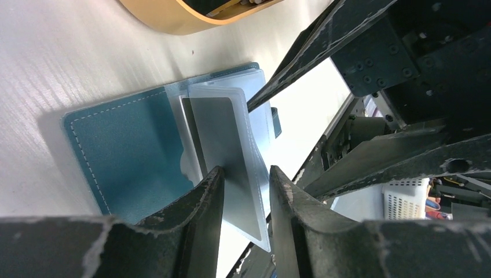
Give me the fingertip distance to the oval wooden tray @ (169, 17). Round it. Use a full sentence.
The distance separating the oval wooden tray from the fingertips is 9 cm.

